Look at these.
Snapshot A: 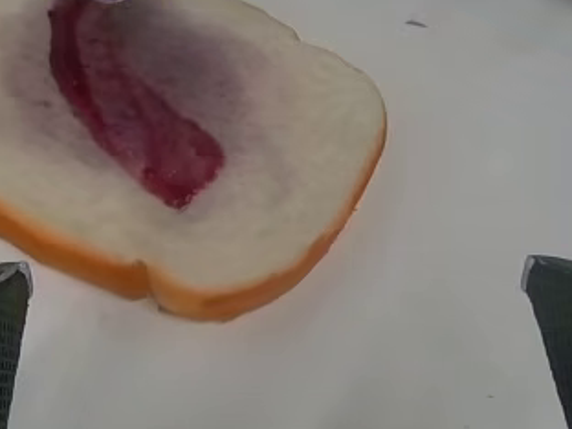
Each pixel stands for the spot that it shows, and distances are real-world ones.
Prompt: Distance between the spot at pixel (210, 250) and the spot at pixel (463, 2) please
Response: 14.9 centimetres

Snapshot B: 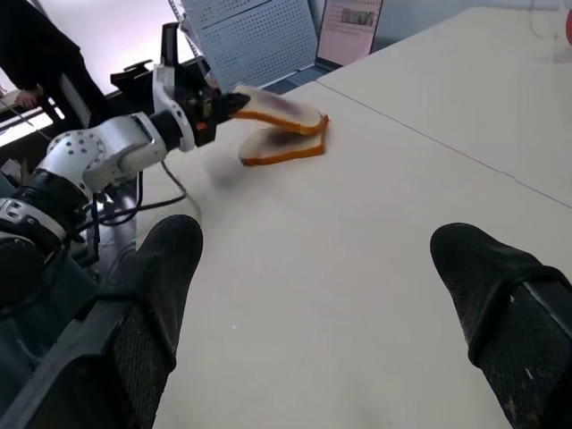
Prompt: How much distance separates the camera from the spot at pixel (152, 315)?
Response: 6.9 centimetres

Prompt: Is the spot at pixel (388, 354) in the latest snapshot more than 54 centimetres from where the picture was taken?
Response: No

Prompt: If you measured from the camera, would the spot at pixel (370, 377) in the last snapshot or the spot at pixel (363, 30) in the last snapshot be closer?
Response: The spot at pixel (370, 377) in the last snapshot

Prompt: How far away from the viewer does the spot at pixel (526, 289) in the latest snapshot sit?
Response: 6.6 centimetres

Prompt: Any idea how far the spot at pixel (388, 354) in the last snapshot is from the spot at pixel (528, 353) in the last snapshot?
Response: 19.5 centimetres

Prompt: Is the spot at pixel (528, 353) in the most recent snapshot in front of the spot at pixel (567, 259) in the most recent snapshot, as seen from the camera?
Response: Yes

